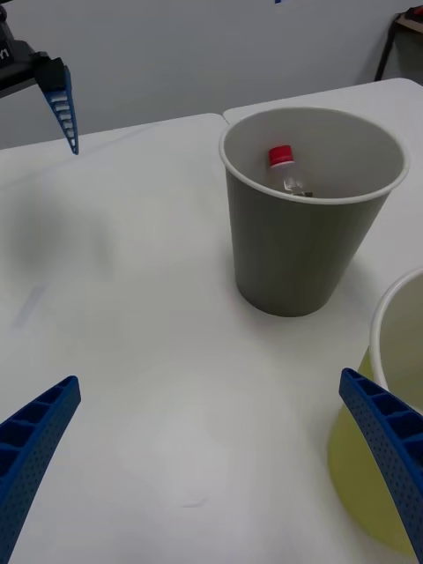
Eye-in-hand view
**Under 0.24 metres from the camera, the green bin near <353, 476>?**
no

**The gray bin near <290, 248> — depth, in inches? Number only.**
15.5

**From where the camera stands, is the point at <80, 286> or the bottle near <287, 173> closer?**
bottle near <287, 173>

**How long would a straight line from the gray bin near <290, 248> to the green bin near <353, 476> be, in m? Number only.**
0.234

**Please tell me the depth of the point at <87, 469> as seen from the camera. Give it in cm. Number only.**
37.8

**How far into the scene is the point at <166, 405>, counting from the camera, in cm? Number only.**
42.8

